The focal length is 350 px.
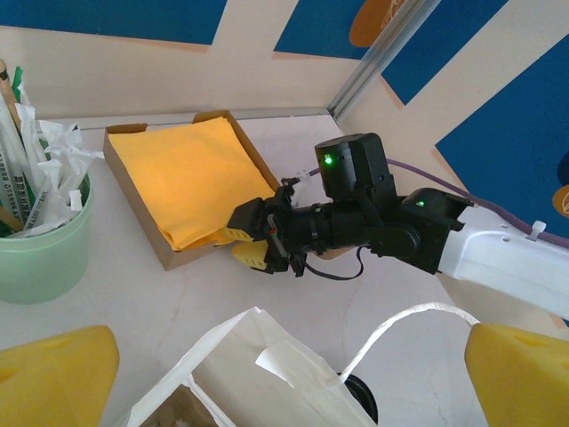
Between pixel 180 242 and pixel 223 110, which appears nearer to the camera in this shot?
pixel 180 242

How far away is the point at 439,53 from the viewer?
0.69 meters

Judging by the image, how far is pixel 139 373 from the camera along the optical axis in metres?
0.39

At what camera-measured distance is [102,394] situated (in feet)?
0.29

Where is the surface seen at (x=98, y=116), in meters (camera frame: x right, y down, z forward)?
(-0.304, -0.156, 0.565)

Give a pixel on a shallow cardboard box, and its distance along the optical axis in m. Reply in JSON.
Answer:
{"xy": [143, 209], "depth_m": 0.452}

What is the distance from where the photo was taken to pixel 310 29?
2.062 feet

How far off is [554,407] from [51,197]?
29.3cm

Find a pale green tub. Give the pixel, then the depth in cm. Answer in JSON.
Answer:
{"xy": [44, 258], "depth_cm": 30.3}

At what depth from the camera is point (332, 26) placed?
648 millimetres

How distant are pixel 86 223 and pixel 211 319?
207 mm

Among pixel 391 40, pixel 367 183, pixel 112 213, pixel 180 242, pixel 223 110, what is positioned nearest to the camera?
pixel 367 183

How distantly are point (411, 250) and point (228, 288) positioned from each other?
268mm

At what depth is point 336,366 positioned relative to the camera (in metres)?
0.51

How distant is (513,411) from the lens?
76mm

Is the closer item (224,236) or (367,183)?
(367,183)

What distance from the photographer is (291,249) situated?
421 millimetres

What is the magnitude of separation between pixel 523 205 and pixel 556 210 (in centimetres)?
4.9

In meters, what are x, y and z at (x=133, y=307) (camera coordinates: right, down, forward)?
(-0.184, 0.115, 0.424)
